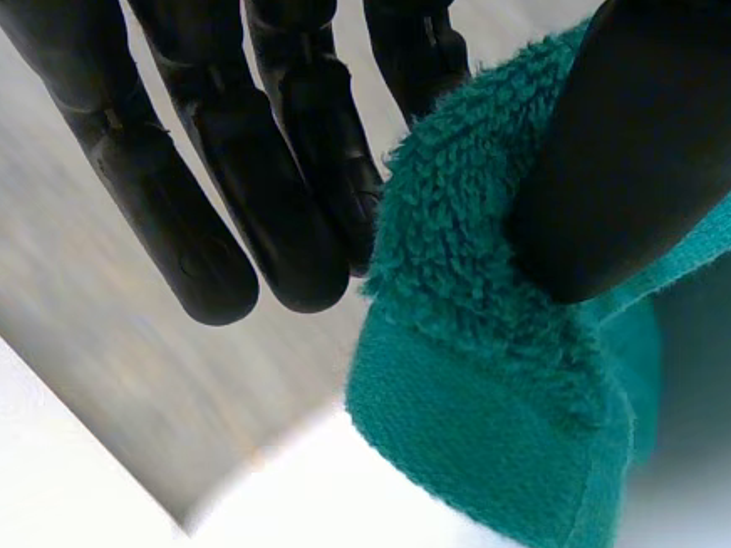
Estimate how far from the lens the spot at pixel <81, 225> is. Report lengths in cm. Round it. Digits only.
50

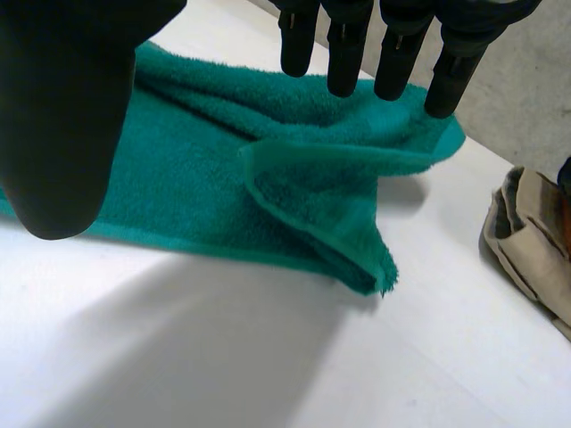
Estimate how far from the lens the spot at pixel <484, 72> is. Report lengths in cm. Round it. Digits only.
66

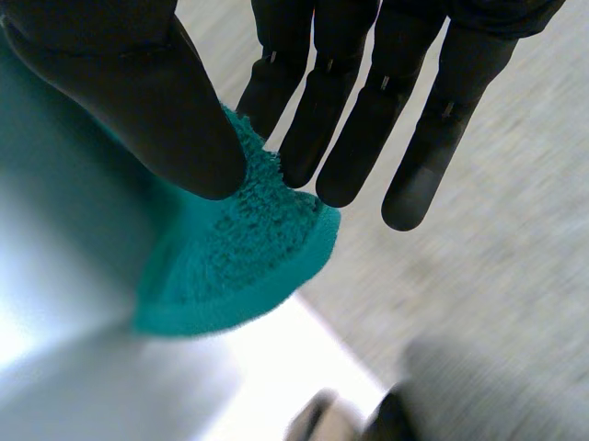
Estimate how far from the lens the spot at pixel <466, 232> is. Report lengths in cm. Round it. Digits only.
50

